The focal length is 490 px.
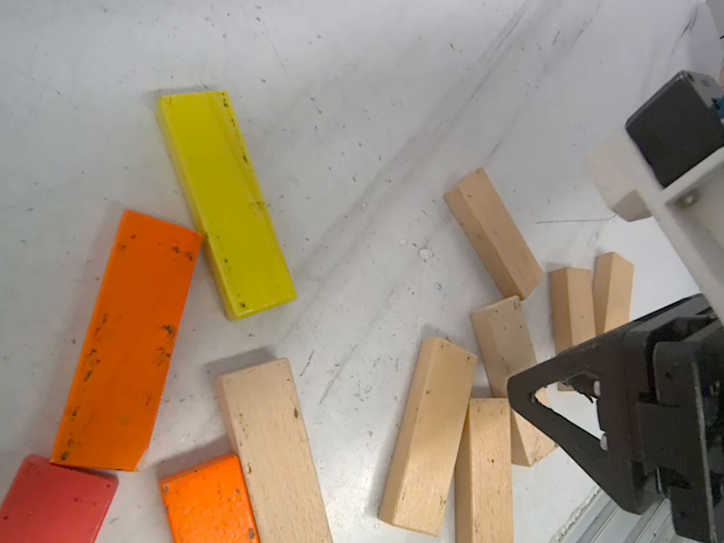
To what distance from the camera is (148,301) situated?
191mm

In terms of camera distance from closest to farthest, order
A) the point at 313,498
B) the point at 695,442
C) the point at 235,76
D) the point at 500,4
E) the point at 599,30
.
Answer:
1. the point at 695,442
2. the point at 313,498
3. the point at 235,76
4. the point at 500,4
5. the point at 599,30

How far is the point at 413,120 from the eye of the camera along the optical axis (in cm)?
28.6

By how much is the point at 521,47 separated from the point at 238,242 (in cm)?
24.7

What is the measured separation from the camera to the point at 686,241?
171 millimetres

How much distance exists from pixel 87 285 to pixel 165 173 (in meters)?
0.054

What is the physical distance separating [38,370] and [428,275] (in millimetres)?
181

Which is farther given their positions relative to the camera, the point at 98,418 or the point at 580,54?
the point at 580,54

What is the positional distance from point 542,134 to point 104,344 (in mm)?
290

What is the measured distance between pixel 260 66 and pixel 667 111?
0.177 metres

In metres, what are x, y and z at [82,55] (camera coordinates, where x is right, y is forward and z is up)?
(-0.109, 0.210, 0.079)

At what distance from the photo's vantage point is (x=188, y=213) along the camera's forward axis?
0.218 m

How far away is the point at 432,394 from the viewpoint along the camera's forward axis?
24.3 centimetres

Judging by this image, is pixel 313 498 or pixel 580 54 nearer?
pixel 313 498

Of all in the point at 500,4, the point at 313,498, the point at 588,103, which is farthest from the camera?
the point at 588,103

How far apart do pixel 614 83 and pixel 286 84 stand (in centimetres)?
28.3

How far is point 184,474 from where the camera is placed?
185 mm

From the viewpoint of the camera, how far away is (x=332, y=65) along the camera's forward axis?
267 mm

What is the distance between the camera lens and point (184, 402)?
202 mm

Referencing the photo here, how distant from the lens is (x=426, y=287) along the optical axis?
0.271 meters

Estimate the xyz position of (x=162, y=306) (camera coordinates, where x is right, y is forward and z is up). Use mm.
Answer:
(-75, 193, -13)

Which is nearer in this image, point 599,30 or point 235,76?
point 235,76

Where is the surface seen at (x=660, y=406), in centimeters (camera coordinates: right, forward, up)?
(10.2, 15.7, -4.3)
